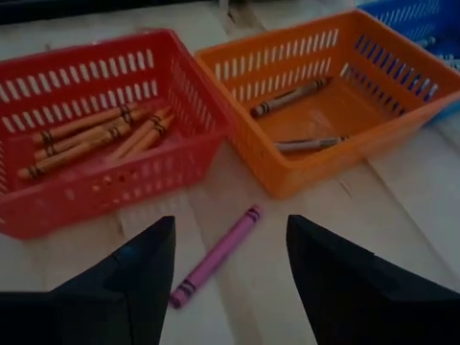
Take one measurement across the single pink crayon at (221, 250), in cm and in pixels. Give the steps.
True size ≈ 8.0 cm
Opposite edges: (171, 306), (259, 209)
Size in the image = √((259 − 171)² + (306 − 209)²) = 131 px
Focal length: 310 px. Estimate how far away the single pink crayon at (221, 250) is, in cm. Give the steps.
Distance = focal length × true size ÷ size in the image = 310 × 8.0 ÷ 131 = 18.9 cm
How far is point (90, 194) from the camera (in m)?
0.17
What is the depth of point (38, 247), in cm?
18.6
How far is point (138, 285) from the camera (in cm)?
6.3
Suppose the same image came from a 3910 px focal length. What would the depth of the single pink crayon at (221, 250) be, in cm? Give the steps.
Distance = focal length × true size ÷ size in the image = 3910 × 8.0 ÷ 131 = 238.8 cm
